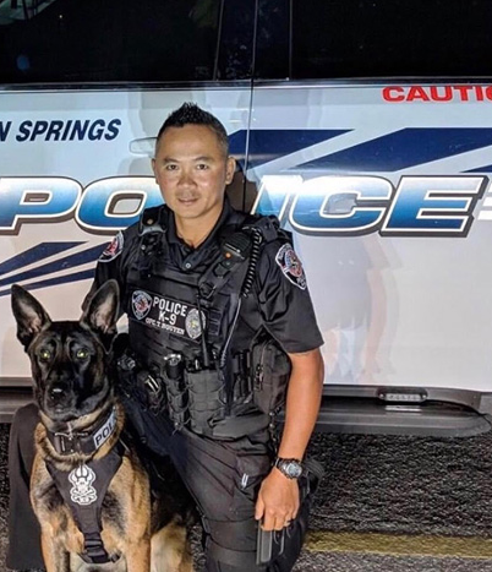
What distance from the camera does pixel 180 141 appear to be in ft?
7.84

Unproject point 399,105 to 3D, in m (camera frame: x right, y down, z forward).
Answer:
(0.47, -0.55, 2.81)

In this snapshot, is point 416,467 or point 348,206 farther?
point 416,467

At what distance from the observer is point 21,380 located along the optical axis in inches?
121

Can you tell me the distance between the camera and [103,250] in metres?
2.89

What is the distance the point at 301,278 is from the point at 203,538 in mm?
960

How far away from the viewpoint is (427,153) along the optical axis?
2.78 metres

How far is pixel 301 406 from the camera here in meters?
2.43

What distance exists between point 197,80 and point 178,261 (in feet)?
2.36

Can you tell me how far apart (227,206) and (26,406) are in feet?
2.68

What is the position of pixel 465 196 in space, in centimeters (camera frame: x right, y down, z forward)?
(67, -27, 278)

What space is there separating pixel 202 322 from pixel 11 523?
83 cm

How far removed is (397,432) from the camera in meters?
3.00

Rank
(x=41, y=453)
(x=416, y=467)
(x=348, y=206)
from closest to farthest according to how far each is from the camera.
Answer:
(x=41, y=453) → (x=348, y=206) → (x=416, y=467)

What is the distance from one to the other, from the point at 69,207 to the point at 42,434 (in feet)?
2.64

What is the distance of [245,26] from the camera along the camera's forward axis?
9.51 ft

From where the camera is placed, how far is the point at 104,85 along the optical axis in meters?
2.92

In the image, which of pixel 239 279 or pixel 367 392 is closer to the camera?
pixel 239 279

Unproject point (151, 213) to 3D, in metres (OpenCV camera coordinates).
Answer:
(-0.27, -0.21, 2.60)

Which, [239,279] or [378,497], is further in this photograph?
[378,497]

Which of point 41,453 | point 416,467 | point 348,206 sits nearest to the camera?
point 41,453

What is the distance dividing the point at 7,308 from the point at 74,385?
0.87m

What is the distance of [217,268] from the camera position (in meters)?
2.40
